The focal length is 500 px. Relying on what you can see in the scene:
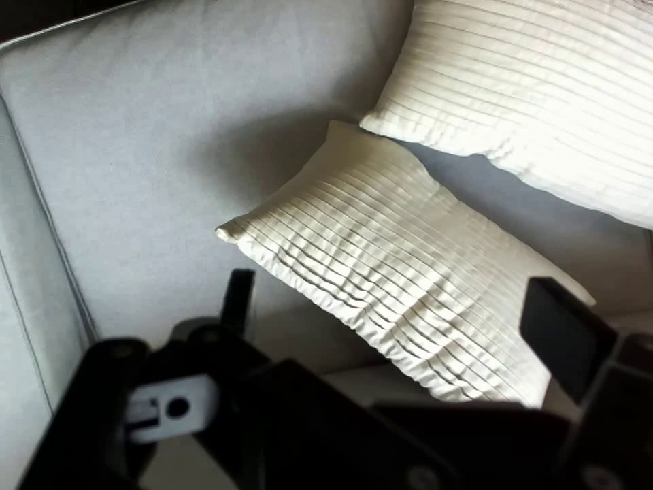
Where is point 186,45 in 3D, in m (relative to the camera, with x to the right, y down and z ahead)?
(-0.198, -0.282, 0.694)

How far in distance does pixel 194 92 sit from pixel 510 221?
489 millimetres

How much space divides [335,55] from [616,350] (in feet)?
2.13

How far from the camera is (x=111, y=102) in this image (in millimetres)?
702

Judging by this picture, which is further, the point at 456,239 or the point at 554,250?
the point at 554,250

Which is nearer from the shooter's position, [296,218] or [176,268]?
[296,218]

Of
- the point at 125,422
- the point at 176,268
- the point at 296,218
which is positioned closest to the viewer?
the point at 125,422

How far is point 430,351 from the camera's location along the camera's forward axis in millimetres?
554

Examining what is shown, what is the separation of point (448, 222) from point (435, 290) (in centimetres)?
9.1

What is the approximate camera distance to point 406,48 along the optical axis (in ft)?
2.06

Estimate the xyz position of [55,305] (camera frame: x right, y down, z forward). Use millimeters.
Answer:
(-381, 86, 674)

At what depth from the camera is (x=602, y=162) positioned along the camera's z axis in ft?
2.05

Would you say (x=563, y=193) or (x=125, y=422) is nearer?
(x=125, y=422)

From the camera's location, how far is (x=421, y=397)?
0.65 metres

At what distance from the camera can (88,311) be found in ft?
2.42

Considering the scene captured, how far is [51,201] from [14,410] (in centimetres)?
29.7

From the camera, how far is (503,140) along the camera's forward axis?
0.61 meters

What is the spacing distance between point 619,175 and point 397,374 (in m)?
0.38

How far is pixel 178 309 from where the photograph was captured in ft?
2.41

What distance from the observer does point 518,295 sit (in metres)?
0.59

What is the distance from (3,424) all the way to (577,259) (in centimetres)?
84.1

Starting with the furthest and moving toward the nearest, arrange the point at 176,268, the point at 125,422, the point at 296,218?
the point at 176,268
the point at 296,218
the point at 125,422

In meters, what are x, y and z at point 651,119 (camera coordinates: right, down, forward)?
(0.376, -0.146, 0.614)
